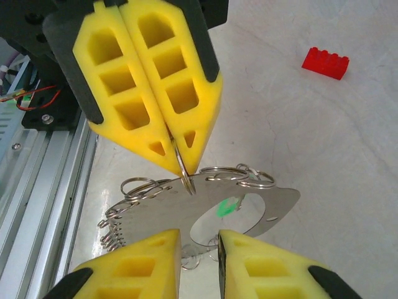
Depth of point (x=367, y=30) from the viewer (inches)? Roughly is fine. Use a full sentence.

Along the camera's viewing axis, point (x=367, y=30) is 18 in out.

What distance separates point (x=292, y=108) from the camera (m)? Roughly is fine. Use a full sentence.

Along the camera's viewing axis, point (x=292, y=108) is 0.35 m out.

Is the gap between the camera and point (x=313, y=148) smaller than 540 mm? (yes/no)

Yes

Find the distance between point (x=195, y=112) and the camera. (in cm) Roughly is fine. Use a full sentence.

From the viewpoint of this photo, point (x=195, y=112) is 9 cm away.

